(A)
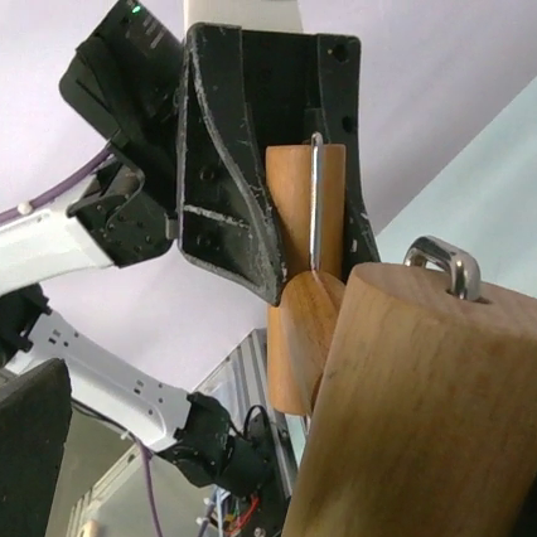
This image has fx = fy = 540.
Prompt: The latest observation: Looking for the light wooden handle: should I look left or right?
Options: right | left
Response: right

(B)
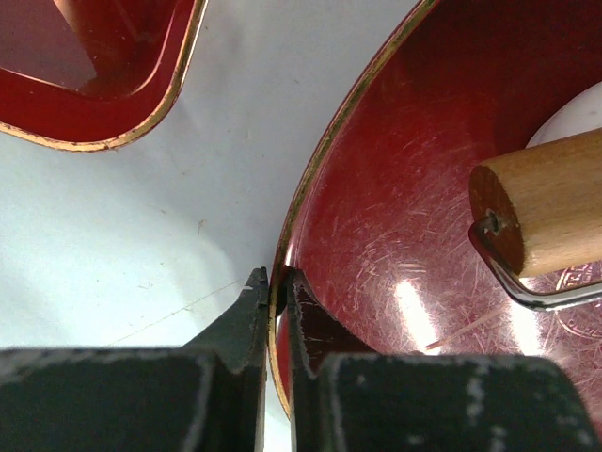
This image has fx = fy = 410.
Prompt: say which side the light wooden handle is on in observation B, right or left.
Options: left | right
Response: right

